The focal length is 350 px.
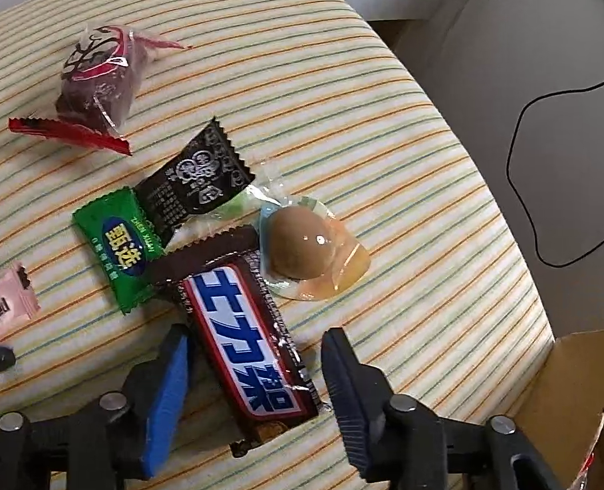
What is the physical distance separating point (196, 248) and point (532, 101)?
0.457 metres

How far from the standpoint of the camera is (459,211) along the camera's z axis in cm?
16.9

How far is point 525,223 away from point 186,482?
0.523 meters

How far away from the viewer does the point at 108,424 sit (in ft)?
0.200

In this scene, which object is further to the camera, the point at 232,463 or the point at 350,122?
the point at 350,122

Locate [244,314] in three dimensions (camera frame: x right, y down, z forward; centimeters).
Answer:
(-1.8, 2.2, 10.9)

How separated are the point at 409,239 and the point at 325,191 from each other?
0.044 m

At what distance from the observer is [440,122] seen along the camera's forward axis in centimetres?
18.4

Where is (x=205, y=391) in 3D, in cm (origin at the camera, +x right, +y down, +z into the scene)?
(-3.3, 5.2, 11.4)

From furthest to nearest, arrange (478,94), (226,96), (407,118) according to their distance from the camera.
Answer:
1. (478,94)
2. (407,118)
3. (226,96)

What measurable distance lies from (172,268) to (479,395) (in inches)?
5.97

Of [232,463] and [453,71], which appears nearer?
[232,463]

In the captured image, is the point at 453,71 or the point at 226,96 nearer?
the point at 226,96

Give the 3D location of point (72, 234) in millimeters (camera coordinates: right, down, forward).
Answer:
(-86, -4, 112)

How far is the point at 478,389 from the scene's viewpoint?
0.146 metres

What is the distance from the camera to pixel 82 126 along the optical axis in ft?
0.343

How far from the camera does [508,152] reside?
1.396ft

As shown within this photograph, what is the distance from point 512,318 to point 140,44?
227 millimetres

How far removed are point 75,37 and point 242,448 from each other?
208 millimetres

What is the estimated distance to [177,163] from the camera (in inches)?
4.53

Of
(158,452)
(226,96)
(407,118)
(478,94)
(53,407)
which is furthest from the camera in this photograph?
(478,94)

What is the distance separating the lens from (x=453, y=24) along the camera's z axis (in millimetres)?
408

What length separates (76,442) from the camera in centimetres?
5.3
